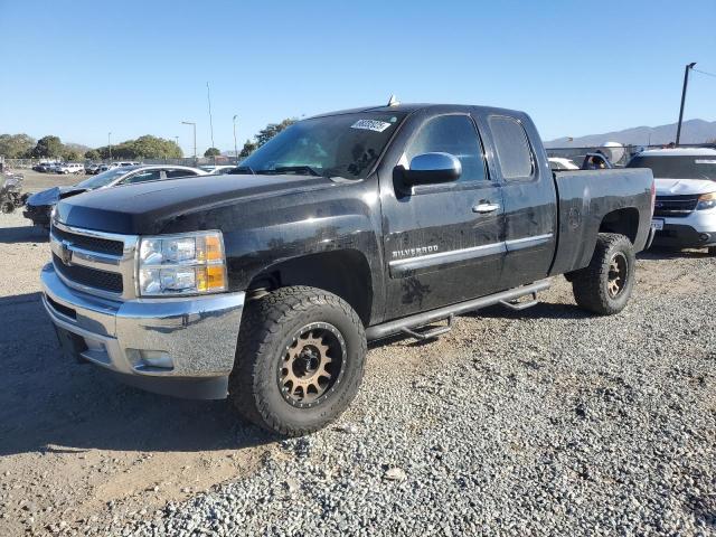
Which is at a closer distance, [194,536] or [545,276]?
[194,536]

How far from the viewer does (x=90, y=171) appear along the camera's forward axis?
65812mm

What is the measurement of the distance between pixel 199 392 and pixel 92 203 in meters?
1.25

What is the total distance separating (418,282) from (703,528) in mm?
2000

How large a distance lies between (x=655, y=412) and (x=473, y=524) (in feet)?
5.73

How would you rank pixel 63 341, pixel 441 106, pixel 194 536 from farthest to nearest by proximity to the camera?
pixel 441 106 → pixel 63 341 → pixel 194 536

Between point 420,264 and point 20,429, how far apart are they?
2585mm

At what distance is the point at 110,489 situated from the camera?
2.79 meters

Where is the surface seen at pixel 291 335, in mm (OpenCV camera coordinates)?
(-357, 357, 3107)

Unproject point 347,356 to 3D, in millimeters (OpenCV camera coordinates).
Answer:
(-62, 513, 3387)

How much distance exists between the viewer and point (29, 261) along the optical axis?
8.98m

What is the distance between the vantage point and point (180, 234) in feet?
9.30

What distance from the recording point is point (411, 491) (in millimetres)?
2738

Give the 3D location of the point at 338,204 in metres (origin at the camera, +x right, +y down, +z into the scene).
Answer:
(-0.11, -0.37, 3.34)

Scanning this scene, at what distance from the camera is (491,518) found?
254cm

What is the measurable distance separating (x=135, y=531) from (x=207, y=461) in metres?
0.62

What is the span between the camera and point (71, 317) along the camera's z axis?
3.21 metres

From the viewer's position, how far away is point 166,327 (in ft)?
9.12

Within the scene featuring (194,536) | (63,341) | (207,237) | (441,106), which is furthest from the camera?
(441,106)

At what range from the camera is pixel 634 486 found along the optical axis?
279 cm

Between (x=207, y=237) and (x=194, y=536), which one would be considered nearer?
(x=194, y=536)

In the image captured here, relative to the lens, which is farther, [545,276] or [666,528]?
[545,276]

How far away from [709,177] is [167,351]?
10236 mm
